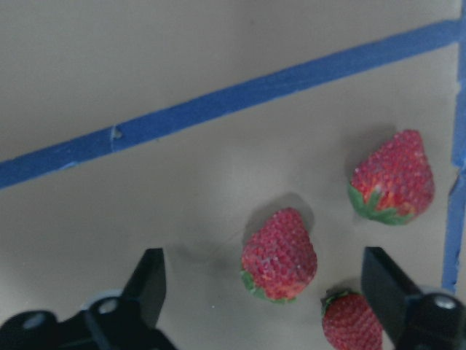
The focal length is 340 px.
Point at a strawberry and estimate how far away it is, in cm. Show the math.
Location: (390, 187)
Edges: (358, 213), (426, 159)
Size in pixels = √((426 - 358)² + (213 - 159)²) = 87 px
Actual size ≈ 3.3 cm
Depth = focal length × actual size / size in pixels = 340 × 3.3 / 87 = 12.9 cm
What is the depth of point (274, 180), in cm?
14.4
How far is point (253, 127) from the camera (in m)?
0.131
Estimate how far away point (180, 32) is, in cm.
11.1
